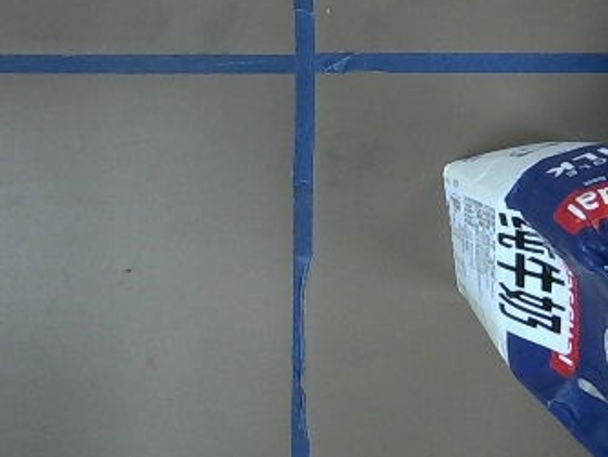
Operator: What's the depth of the spot at pixel 381,257 in this frame?
Options: 276 millimetres | 453 millimetres
Robot: 453 millimetres
Operator: is the spot at pixel 264,292 closer than 1000 millimetres to the camera
Options: Yes | No
Robot: Yes
Operator: How far would I have to move to get from the spot at pixel 264,292 to the spot at pixel 508,48 in a straight line?
Options: 180 millimetres | 101 millimetres | 56 millimetres
Robot: 180 millimetres
Operator: If I'm looking through this camera, how far away is the spot at pixel 337,75?
Options: 691 millimetres | 430 millimetres
Robot: 430 millimetres
Operator: Give the depth of the spot at pixel 299,132 relative to the camera.
Options: 620 millimetres | 437 millimetres
Robot: 437 millimetres
Operator: Give me the depth of the spot at pixel 297,426.
Options: 475 millimetres | 706 millimetres | 216 millimetres | 320 millimetres
Robot: 475 millimetres
Operator: Would you say the spot at pixel 508,48 sits under 700 millimetres away from the camera?
Options: No | Yes
Robot: Yes
